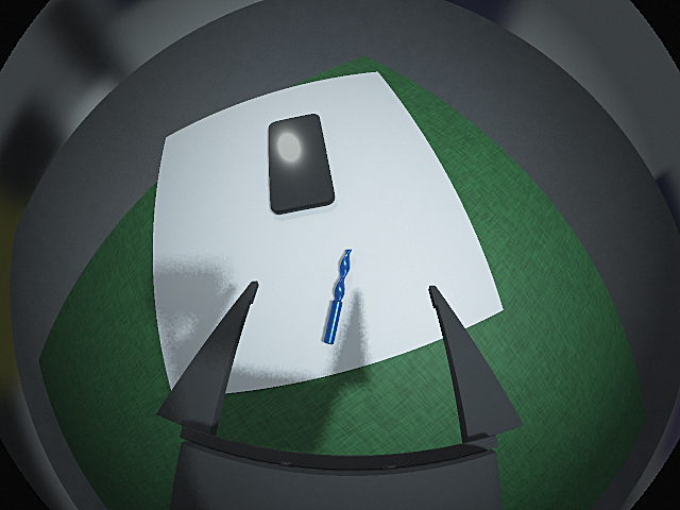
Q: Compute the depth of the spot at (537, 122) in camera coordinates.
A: roughly 123.2 cm
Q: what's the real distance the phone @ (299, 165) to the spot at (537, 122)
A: roughly 208.6 cm
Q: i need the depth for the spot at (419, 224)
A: roughly 25.2 cm
